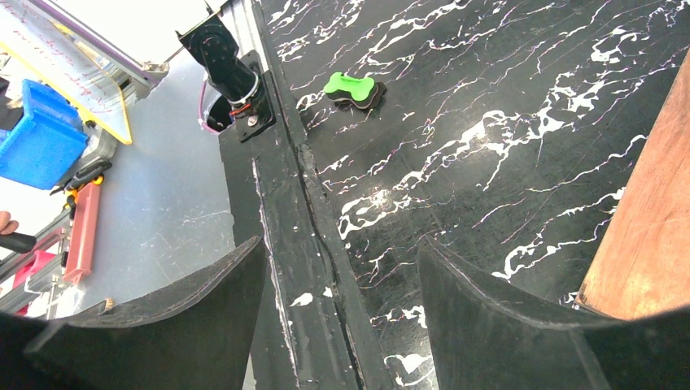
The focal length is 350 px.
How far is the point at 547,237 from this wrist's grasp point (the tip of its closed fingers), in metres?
0.237

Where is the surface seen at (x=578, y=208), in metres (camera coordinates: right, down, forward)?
(0.198, 0.008, 0.297)

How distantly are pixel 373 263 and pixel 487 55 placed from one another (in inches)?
10.59

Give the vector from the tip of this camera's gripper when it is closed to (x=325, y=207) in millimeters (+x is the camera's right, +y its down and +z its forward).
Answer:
(-17, -7, 284)

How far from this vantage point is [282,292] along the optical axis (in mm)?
414

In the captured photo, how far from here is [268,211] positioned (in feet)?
1.561

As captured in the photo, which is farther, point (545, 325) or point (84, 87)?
point (84, 87)

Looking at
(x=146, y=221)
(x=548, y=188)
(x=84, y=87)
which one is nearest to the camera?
(x=548, y=188)

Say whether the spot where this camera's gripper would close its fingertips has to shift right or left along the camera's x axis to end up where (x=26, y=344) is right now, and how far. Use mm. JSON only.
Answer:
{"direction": "left", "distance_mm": 30}

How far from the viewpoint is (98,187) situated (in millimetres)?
746

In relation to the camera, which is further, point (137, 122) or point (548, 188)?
point (137, 122)

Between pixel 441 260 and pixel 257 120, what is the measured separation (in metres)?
0.491

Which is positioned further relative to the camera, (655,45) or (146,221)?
(146,221)

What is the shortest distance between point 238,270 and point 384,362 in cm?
26.3

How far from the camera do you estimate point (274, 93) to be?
0.569 meters

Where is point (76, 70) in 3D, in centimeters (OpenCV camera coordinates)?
(-57.2, -27.3, 74.1)

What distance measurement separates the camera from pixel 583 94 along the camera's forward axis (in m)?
0.331

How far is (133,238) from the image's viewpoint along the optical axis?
0.613 m

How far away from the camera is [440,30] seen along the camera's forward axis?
1.471 ft

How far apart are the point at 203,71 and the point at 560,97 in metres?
0.652

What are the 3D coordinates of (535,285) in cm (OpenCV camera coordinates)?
(15.8, 7.2, 29.1)

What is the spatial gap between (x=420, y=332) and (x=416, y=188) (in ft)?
0.478

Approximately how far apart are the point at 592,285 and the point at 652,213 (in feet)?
0.232

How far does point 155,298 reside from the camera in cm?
8.3

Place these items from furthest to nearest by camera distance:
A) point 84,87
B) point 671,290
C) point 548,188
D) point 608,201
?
point 84,87 > point 548,188 > point 608,201 > point 671,290

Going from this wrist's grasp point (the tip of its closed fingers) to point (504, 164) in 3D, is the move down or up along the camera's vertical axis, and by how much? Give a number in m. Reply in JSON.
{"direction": "up", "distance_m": 0.051}

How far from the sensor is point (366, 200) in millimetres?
406
